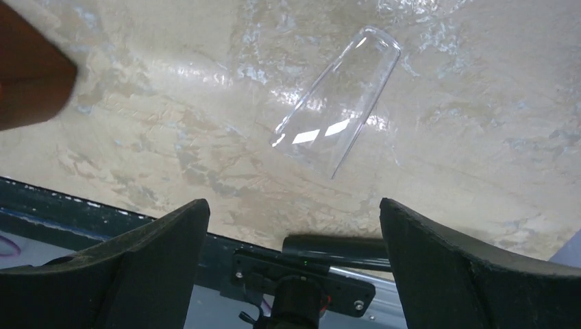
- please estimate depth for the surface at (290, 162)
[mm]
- 324 millimeters.
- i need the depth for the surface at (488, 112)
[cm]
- 26.4 centimeters.
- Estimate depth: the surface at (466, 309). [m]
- 0.075 meters.
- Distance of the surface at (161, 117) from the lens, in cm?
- 31.9 centimeters.
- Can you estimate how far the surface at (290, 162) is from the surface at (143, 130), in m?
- 0.169 meters.
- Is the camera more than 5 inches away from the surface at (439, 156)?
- Yes.
